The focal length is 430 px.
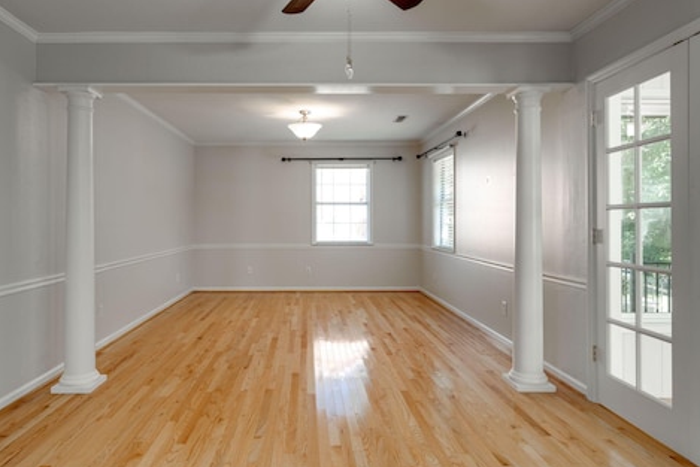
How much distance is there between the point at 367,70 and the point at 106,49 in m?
1.94

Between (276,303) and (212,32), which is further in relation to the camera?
(276,303)

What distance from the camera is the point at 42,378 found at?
3028 mm

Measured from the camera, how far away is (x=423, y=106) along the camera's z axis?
5016 mm

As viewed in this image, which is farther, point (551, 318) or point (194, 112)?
point (194, 112)

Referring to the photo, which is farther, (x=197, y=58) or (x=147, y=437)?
(x=197, y=58)

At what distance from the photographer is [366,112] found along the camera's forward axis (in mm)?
5228

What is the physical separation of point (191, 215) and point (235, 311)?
2.15m

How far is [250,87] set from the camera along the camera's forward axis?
3.09m

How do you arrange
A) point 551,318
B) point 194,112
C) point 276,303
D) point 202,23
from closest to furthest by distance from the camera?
point 202,23, point 551,318, point 194,112, point 276,303

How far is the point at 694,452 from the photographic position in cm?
237

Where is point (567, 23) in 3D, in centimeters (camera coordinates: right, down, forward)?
(150, -147, 311)

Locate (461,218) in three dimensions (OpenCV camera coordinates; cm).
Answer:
(138, -20, 556)

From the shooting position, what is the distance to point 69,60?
9.61ft

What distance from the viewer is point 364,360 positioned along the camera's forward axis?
3802 mm

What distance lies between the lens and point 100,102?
12.3ft

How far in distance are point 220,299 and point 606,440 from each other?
5.20 m

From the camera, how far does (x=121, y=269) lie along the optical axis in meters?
4.30

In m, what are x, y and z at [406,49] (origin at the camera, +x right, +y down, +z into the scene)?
(0.41, -1.36, 3.17)

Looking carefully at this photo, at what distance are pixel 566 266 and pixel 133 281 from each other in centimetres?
425

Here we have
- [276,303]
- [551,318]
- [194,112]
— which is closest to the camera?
[551,318]

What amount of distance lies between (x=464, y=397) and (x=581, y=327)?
3.21 ft

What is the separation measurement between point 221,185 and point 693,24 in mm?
6174
